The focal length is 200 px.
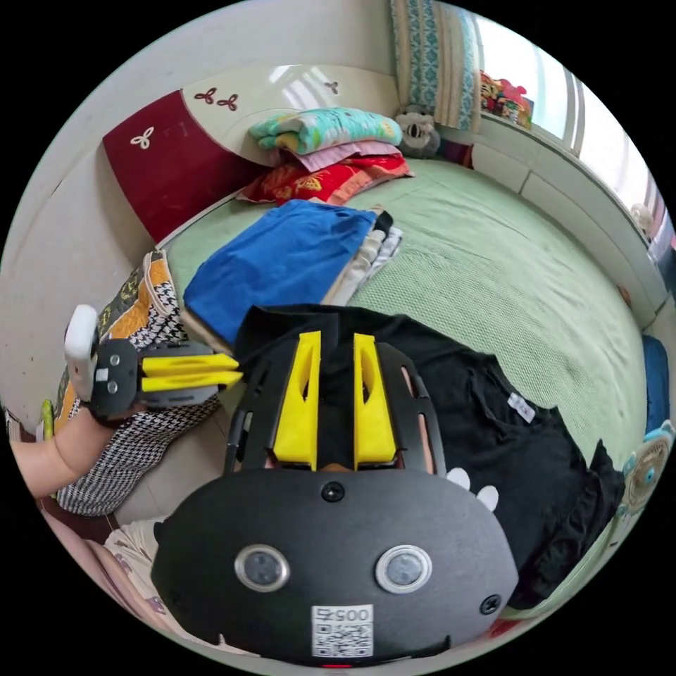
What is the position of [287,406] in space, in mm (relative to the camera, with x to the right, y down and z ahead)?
(-21, 26, 74)

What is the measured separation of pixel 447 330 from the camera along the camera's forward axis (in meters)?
0.299

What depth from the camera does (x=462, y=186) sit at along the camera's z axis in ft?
1.983

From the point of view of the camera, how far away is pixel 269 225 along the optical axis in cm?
30.4

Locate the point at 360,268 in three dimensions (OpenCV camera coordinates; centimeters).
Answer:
(2.9, -10.8, 27.7)

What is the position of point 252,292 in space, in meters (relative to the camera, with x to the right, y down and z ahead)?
(-0.134, -0.075, 0.278)

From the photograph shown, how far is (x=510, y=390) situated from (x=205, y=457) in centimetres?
100.0

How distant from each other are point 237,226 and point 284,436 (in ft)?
2.146

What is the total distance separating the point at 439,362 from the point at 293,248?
0.956 feet

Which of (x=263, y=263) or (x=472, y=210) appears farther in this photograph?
(x=472, y=210)

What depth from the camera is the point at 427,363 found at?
276mm

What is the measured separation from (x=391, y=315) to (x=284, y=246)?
0.210 metres

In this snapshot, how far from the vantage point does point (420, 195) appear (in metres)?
0.546

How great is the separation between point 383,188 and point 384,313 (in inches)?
22.47

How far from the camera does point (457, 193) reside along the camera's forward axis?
0.562m

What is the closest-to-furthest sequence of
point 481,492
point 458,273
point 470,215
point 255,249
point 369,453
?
1. point 369,453
2. point 481,492
3. point 255,249
4. point 458,273
5. point 470,215

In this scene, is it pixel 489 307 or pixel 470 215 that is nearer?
pixel 489 307

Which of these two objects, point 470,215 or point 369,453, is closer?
point 369,453

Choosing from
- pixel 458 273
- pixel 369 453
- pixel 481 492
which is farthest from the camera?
pixel 458 273

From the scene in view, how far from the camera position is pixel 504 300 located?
31.8 cm

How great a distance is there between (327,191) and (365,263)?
0.388 meters

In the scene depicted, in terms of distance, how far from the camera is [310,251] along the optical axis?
0.294 meters

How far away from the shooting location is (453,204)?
0.515 metres
